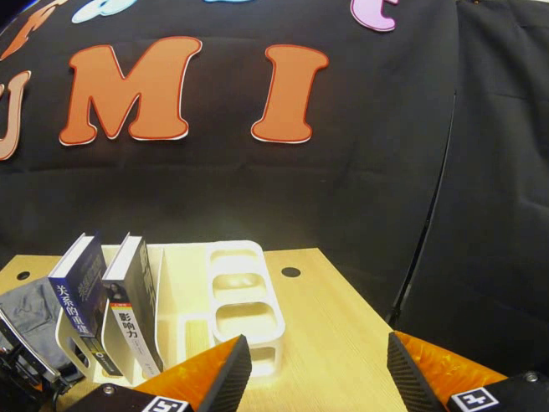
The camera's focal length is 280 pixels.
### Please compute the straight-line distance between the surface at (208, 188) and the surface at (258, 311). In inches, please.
Roughly 18.4 in.

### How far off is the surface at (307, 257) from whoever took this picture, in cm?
Around 84.6 cm.

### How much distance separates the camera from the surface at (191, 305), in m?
The camera is 0.550 m from the surface at (191, 305).

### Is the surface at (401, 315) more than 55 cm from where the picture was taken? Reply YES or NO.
YES

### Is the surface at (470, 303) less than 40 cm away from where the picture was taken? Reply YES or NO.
NO

